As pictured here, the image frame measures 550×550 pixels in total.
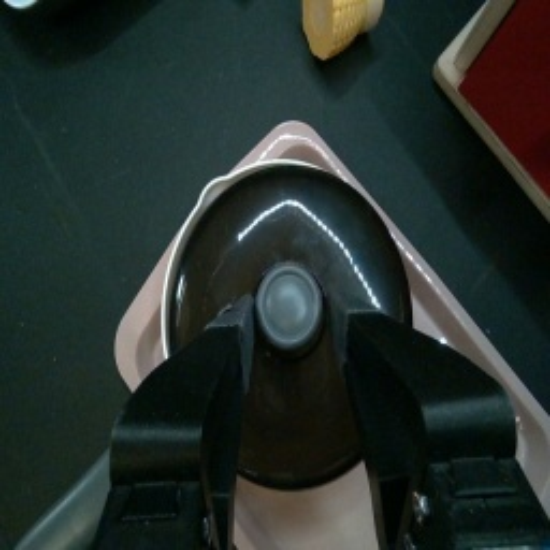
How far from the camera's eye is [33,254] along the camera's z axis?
194 mm

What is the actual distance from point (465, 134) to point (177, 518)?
22.4cm

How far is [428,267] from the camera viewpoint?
0.617 feet

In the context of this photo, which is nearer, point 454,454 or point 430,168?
point 454,454

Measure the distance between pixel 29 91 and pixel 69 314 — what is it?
10.9 cm

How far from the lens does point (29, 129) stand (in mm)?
203

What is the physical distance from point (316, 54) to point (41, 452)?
23.4cm

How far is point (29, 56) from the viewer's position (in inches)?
8.24

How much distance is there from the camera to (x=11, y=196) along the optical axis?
198mm

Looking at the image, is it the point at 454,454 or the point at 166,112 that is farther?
the point at 166,112

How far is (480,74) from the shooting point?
0.187 m

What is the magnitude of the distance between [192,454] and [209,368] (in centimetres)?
2.2

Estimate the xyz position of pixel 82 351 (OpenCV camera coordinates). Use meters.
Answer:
(-0.109, 0.033, 0.189)

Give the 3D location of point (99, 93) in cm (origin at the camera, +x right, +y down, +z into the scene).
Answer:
(-11.0, -8.4, 20.7)

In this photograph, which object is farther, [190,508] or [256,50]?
[256,50]

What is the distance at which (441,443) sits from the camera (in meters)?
0.071

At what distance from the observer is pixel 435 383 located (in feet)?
0.256

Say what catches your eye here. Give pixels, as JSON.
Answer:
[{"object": "dark round pot lid", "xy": [258, 237]}, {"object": "pink pan", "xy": [325, 164]}]
